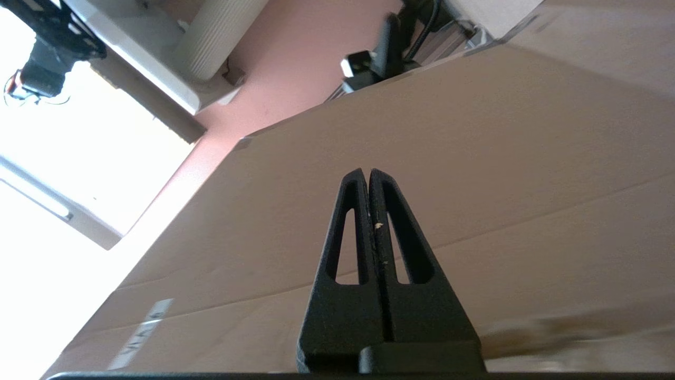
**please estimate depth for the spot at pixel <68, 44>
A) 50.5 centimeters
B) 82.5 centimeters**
B)

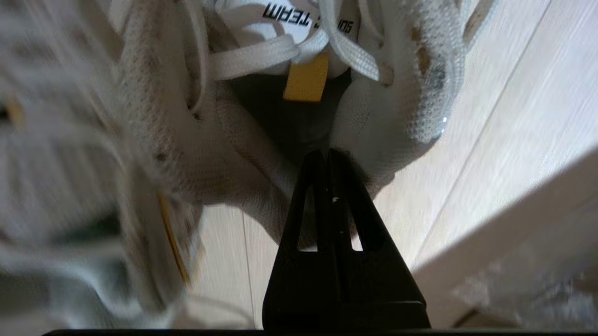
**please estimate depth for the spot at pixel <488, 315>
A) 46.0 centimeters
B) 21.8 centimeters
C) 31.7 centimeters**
A)

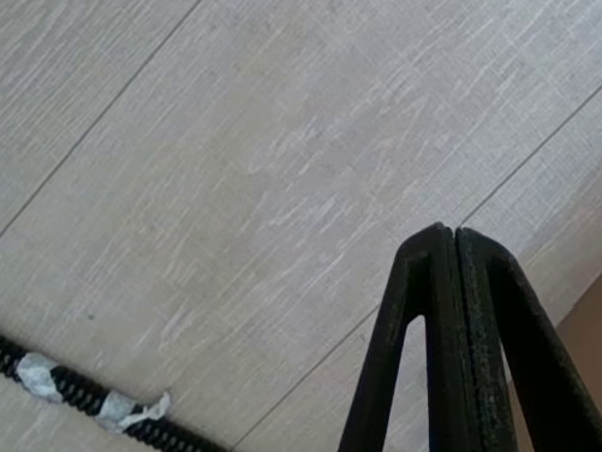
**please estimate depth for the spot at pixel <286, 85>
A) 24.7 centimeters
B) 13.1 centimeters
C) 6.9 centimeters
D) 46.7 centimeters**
D)

